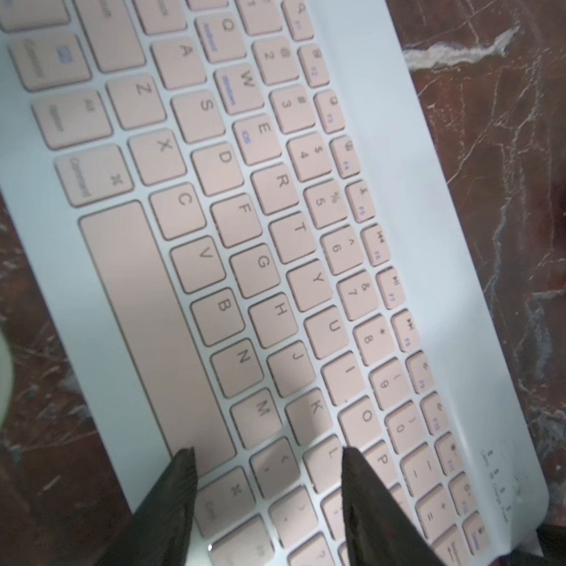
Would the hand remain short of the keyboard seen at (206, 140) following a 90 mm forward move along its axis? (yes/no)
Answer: No
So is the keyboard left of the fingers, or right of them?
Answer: left
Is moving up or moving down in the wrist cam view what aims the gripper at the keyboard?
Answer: up
